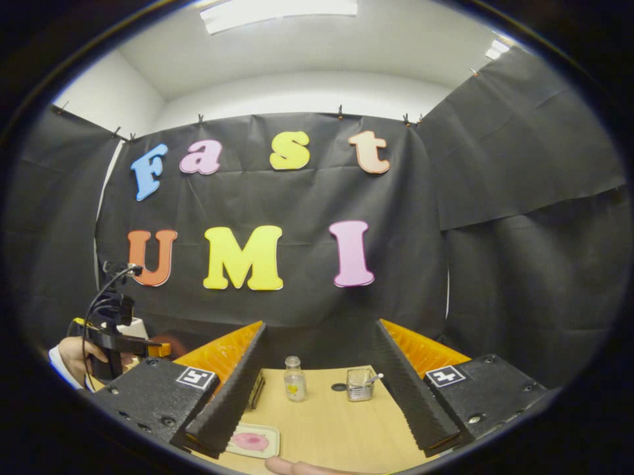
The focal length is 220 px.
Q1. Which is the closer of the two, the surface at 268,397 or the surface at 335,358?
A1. the surface at 268,397

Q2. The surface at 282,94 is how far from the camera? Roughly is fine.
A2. 108 cm

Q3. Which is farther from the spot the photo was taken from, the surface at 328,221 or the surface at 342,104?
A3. the surface at 342,104

